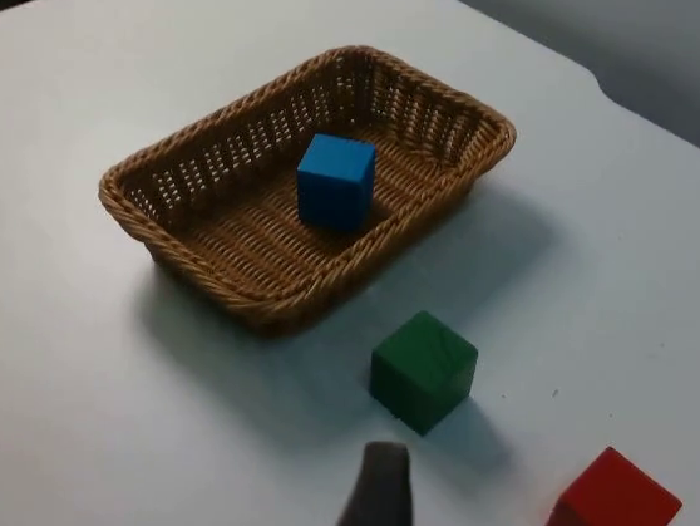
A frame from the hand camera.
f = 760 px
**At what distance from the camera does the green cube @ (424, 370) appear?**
I'd say 0.476 meters.

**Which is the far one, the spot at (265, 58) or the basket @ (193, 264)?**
The spot at (265, 58) is further.

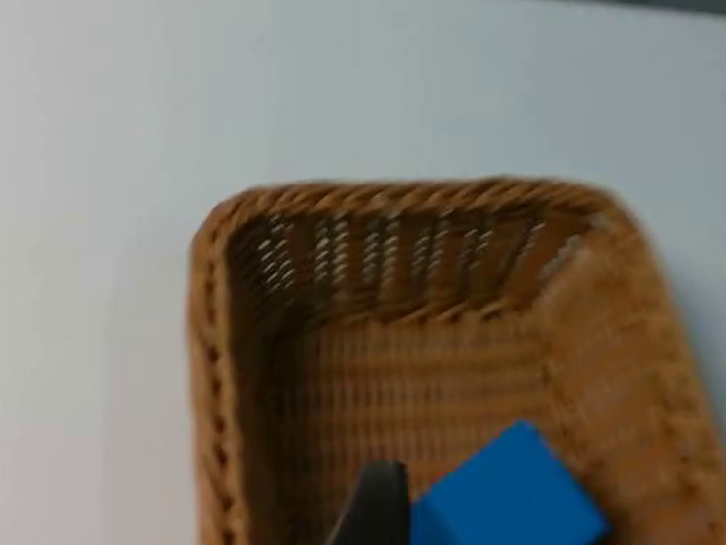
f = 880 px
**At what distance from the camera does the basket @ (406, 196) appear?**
I'd say 0.374 meters.

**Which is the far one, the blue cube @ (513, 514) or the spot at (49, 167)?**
The spot at (49, 167) is further.

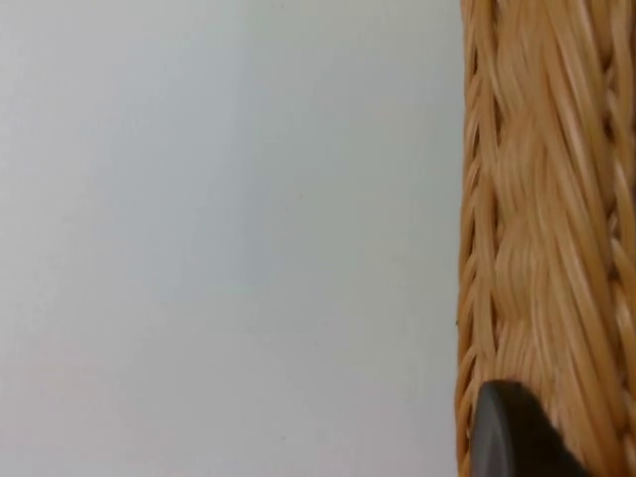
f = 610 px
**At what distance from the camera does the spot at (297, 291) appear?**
I'd say 0.190 meters.

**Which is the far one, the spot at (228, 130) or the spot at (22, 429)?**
The spot at (228, 130) is further.

